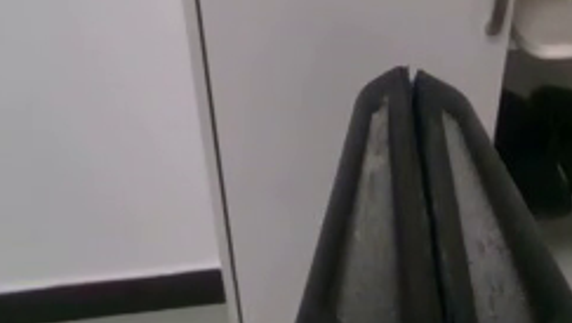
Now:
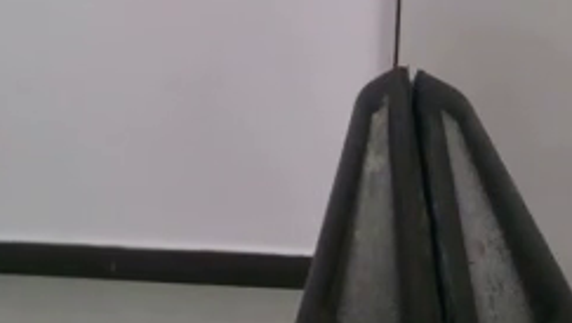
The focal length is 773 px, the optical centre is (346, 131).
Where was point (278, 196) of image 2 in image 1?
[121, 220]
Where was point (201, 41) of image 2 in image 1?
[15, 71]
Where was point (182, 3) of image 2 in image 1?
out of view
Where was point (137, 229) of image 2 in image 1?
out of view
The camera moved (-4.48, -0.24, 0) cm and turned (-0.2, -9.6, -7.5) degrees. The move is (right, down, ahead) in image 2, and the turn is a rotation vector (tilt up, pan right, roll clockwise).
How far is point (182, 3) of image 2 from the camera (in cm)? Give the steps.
Same point in image 1: out of view, so can't triangulate
Depth by eye ~ 101.4 cm
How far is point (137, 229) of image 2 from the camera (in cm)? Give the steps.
Same point in image 1: out of view, so can't triangulate
Depth by eye ~ 128.8 cm
